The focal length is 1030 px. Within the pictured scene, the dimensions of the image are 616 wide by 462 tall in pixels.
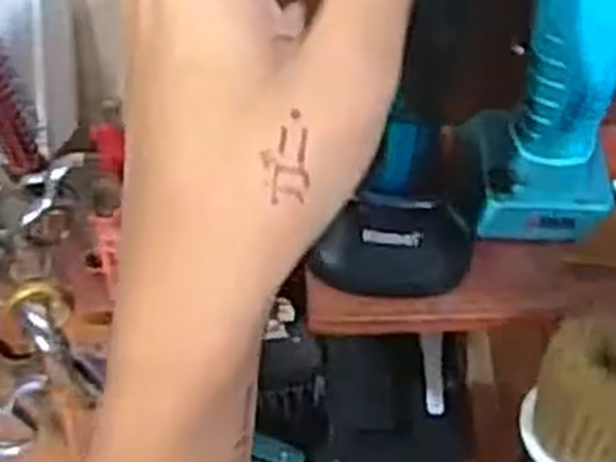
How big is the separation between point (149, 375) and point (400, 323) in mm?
245

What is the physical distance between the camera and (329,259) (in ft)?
1.572

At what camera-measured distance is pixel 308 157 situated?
9.26 inches

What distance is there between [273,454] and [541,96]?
218mm

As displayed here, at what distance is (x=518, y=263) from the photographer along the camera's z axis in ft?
1.611

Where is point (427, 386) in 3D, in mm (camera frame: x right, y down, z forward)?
(65, 84, 559)

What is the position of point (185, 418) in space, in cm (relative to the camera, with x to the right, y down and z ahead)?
(-2.9, 4.5, 25.0)

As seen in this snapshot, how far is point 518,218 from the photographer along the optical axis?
48.9 cm

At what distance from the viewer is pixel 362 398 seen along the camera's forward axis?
1.821 ft

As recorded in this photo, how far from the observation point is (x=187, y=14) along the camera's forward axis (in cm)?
23.6

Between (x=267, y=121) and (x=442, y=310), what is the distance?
263 mm

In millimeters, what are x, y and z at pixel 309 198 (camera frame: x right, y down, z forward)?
(1, -8, 238)

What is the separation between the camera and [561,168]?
1.598 feet

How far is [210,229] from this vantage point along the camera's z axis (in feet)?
0.778

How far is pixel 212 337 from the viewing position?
242 millimetres
